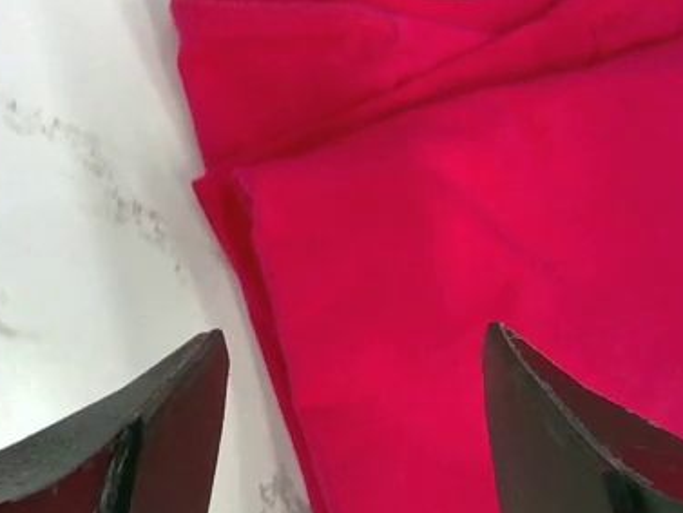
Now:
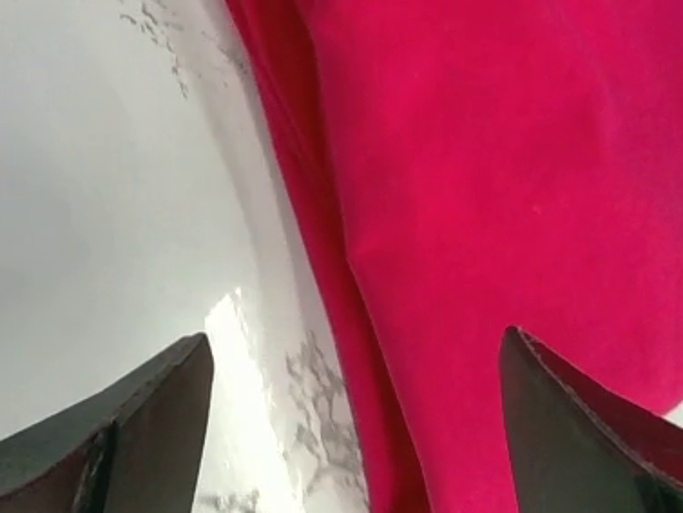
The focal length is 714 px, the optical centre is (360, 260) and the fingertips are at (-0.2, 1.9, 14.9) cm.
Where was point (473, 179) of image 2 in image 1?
[398, 348]
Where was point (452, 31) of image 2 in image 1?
[372, 237]
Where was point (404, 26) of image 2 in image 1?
[328, 237]
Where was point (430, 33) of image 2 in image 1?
[351, 240]
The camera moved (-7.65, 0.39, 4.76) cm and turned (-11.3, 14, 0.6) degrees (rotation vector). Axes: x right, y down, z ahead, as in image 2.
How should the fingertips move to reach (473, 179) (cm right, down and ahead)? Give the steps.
Same point in image 1: (398, 348)
Lens distortion: small
Corrected for the turn = (398, 348) rotated by (11.3, -14, -0.6) degrees = (222, 207)
Disparity in x = 222 - 473 = -251 px
Pixels from centre = 222 - 360 = -138 px
Depth = (focal length · move right - pixels from centre · move ahead) / disparity = (714 · (-7.65) - (-138) · 4.76) / (-251) = (-5462.1 - (-656.88)) / (-251) = -4805.22 / (-251) = 19.1 cm
Right of the camera = (x - centre x) · depth / focal length = (473 - 360) · 19.1 / 714 = 3.0 cm
Down from the camera = (y - centre y) · depth / focal length = (179 - 260) · 19.1 / 714 = -2.2 cm
Offset = (right, down, depth) - fingertips = (3.0, -2.2, 19.1) - (-0.2, 1.9, 14.9) = (3.2, -4.1, 4.2) cm
Is that point where the fingertips would close? no
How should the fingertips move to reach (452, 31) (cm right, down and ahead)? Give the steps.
Same point in image 1: (372, 237)
Lens distortion: small
Corrected for the turn = (372, 237) rotated by (11.3, -14, -0.6) degrees = (191, 91)
Disparity in x = 191 - 452 = -261 px
Pixels from centre = 191 - 360 = -169 px
Depth = (focal length · move right - pixels from centre · move ahead) / disparity = (714 · (-7.65) - (-169) · 4.76) / (-261) = (-5462.1 - (-804.44)) / (-261) = -4657.66 / (-261) = 17.8 cm
Right of the camera = (x - centre x) · depth / focal length = (452 - 360) · 17.8 / 714 = 2.3 cm
Down from the camera = (y - centre y) · depth / focal length = (31 - 260) · 17.8 / 714 = -5.7 cm
Offset = (right, down, depth) - fingertips = (2.3, -5.7, 17.8) - (-0.2, 1.9, 14.9) = (2.5, -7.6, 2.9) cm
Is that point where the fingertips would close? no
